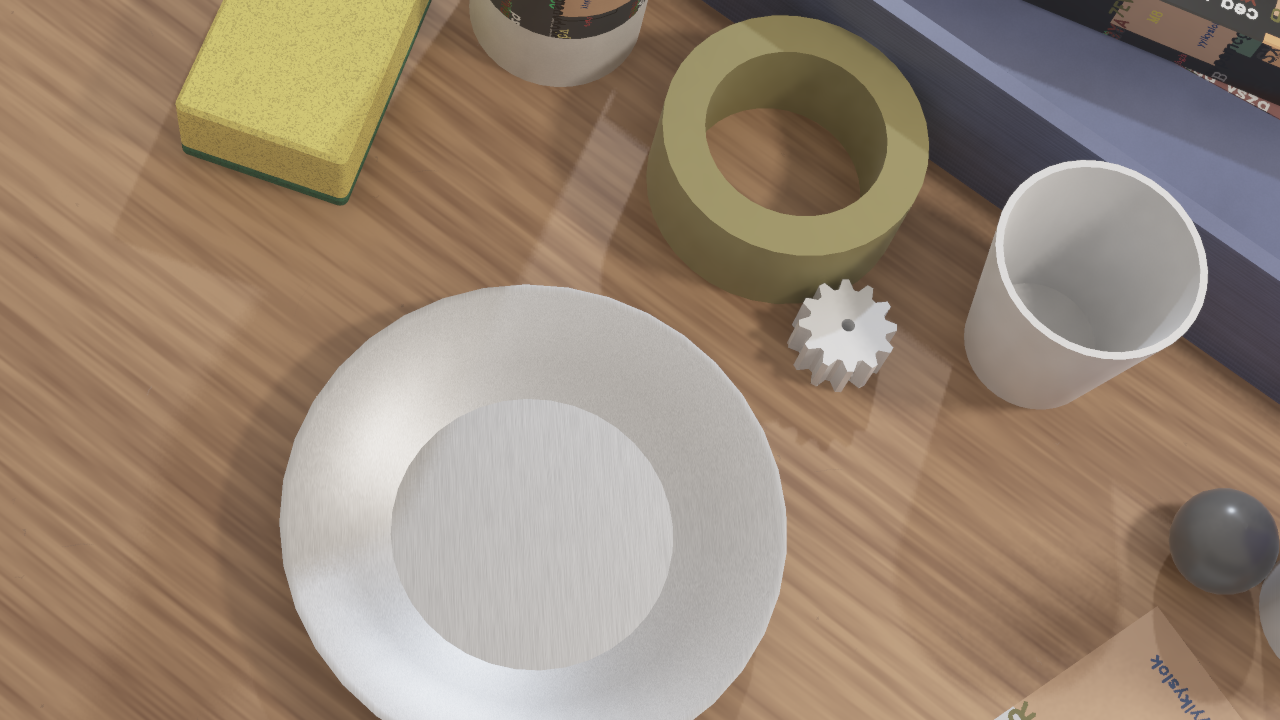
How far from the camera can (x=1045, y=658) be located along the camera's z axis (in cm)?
81.1

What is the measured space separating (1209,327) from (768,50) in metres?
0.220

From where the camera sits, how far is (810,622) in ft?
2.636

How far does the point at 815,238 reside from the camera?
814mm

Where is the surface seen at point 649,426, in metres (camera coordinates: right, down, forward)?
(0.004, 0.027, 0.818)

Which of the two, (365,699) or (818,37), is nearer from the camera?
(365,699)

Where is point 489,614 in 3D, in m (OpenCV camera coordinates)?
(-0.058, 0.098, 0.783)

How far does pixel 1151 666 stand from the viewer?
81.6 centimetres

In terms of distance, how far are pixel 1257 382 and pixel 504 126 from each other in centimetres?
33.9

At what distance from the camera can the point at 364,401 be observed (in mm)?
796

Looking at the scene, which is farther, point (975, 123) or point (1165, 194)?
point (975, 123)

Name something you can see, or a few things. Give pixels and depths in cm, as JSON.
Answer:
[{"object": "gear", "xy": [842, 335], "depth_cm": 82.7}, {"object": "plate", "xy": [533, 515], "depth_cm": 80.1}]

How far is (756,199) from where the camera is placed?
87.2cm

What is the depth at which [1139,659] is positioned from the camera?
2.678 ft

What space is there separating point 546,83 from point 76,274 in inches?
8.39

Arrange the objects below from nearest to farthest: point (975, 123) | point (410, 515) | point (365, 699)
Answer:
point (365, 699) < point (410, 515) < point (975, 123)

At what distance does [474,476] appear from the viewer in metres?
0.803

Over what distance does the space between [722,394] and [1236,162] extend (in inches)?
10.71
